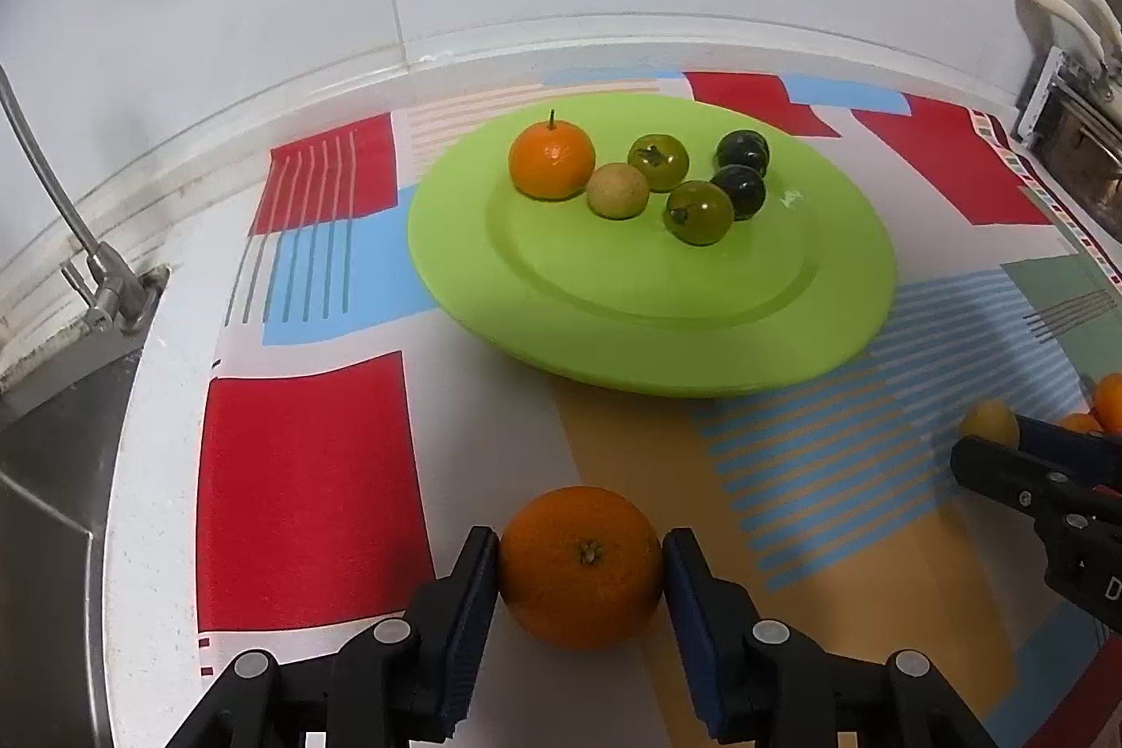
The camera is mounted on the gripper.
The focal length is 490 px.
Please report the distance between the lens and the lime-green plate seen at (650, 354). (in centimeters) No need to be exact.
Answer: I'd say 15 centimeters.
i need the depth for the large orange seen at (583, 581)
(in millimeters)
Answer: 95 millimeters or so.
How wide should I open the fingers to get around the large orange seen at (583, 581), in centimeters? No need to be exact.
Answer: Something like 4 centimeters.
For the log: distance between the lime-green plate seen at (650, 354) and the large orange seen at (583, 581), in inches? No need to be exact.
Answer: Best guess: 3 inches.
